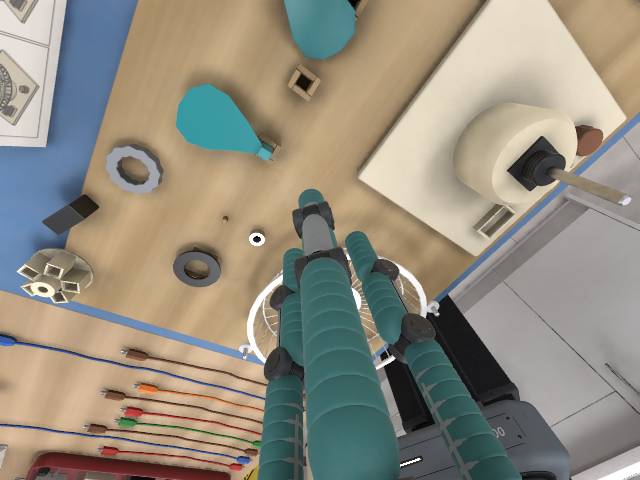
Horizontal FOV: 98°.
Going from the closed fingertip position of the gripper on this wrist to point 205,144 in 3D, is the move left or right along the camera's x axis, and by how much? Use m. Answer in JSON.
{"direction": "left", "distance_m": 0.102}

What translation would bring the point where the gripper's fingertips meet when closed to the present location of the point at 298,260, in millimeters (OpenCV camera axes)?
(-9, 5, -78)

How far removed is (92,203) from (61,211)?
2.7 cm

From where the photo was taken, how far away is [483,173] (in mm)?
256

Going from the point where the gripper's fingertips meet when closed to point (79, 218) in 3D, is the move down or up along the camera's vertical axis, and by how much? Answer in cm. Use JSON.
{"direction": "up", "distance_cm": 2.3}

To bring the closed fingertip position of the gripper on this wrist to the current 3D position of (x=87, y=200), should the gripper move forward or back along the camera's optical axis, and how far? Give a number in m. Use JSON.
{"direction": "forward", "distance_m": 0.108}

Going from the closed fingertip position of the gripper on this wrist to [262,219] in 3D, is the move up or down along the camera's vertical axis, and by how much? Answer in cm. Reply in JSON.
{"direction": "up", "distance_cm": 2.6}

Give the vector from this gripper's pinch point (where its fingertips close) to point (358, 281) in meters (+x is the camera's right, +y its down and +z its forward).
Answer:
(0.052, 0.056, 0.218)

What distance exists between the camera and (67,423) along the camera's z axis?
50.5cm

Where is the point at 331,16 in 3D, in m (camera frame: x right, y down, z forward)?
(0.009, -0.176, 0.221)

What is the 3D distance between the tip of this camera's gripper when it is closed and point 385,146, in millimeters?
159

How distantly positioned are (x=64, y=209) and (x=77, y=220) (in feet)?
0.045

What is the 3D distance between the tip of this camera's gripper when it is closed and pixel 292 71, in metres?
0.173

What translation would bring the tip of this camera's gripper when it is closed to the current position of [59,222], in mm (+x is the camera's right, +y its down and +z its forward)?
(-253, -19, 95)

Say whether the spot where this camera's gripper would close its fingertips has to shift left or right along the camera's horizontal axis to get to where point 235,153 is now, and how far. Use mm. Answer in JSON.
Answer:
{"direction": "left", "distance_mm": 87}

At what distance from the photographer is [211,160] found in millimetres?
284

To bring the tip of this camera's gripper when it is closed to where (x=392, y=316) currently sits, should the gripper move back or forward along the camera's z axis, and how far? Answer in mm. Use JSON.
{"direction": "back", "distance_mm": 51}

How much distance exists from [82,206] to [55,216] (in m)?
0.023

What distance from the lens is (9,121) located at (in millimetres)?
231

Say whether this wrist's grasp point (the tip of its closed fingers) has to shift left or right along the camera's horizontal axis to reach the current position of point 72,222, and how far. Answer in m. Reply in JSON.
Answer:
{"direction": "left", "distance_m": 0.242}
